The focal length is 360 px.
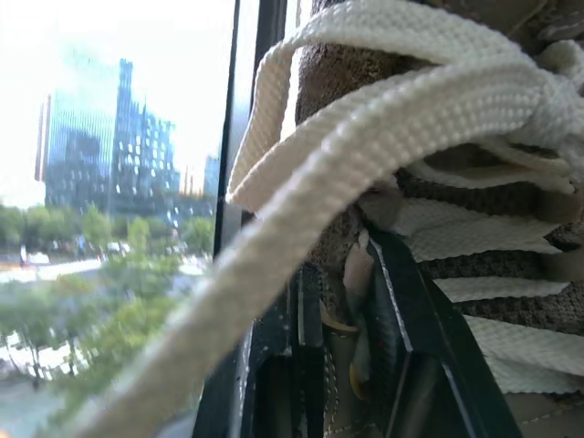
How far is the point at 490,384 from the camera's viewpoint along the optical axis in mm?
58

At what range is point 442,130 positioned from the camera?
62 mm

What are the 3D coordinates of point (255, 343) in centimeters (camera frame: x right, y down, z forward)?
(-0.7, 2.2, 6.4)

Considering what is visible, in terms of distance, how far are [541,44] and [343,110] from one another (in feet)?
0.161

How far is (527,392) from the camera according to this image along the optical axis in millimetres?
94

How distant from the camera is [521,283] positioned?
0.094 meters

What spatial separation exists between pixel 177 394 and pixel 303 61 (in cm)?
7.6

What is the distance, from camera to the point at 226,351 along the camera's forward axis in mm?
64

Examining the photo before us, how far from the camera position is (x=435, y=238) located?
0.090m

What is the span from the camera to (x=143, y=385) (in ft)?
0.199

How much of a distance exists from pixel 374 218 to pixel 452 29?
4.0cm

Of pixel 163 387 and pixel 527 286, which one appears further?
pixel 527 286

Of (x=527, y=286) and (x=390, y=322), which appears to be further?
(x=527, y=286)

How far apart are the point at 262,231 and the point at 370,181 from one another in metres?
0.022

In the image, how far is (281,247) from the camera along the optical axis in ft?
0.217

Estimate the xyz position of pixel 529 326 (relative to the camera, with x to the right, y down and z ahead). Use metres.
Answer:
(0.061, 0.028, 0.095)

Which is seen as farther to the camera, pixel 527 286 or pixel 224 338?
pixel 527 286

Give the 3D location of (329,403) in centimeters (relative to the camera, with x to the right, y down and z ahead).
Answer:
(0.7, 4.0, 7.7)

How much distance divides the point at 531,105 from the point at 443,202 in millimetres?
38

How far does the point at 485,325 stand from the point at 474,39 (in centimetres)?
6.5

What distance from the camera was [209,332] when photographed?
64 mm
